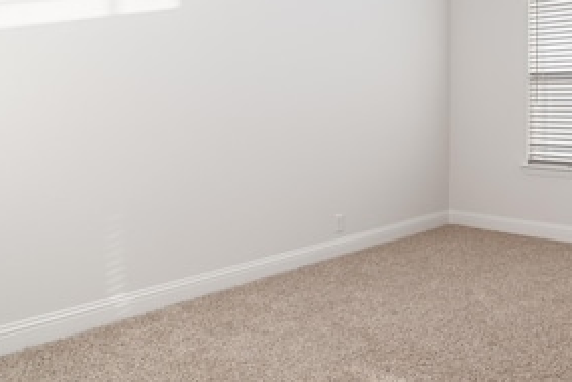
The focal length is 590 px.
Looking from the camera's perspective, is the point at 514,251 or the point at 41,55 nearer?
the point at 41,55

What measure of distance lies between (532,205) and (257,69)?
7.90 ft

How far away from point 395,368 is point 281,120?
188 centimetres

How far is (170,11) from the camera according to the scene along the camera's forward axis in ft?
11.0

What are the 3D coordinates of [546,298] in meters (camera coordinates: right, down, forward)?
(1.42, 0.60, 3.14)

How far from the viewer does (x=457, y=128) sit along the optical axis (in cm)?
495

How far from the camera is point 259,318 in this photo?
127 inches

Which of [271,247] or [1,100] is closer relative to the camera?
[1,100]

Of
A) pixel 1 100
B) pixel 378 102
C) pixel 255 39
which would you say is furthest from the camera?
pixel 378 102

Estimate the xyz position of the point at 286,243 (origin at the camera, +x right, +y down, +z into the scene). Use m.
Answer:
(0.03, 0.32, 4.03)

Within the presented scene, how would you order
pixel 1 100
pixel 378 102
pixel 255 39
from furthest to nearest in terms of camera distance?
pixel 378 102
pixel 255 39
pixel 1 100

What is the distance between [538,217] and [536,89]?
1.01 meters

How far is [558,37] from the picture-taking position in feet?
13.6

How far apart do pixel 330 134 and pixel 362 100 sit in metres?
0.40

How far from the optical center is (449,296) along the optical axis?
3.31 m

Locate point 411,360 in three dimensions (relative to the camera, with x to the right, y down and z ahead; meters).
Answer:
(0.54, 0.70, 2.56)

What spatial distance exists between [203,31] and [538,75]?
2.59 m

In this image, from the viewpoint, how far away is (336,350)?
2.75 metres

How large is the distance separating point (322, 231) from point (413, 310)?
3.90 ft

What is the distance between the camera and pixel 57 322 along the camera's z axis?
3179mm

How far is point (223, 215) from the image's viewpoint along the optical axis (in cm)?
371

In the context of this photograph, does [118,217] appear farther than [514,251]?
No

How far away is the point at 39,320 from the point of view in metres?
3.14
